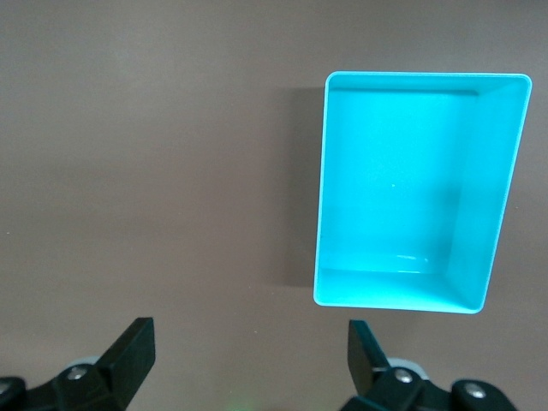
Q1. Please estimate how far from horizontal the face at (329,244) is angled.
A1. 1 degree.

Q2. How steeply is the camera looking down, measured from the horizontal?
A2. 74 degrees.

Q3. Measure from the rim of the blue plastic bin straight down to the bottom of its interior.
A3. 10.1 centimetres.

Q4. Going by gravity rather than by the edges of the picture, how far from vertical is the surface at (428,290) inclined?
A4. 1 degree.

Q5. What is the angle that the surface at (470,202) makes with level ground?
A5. 87 degrees.

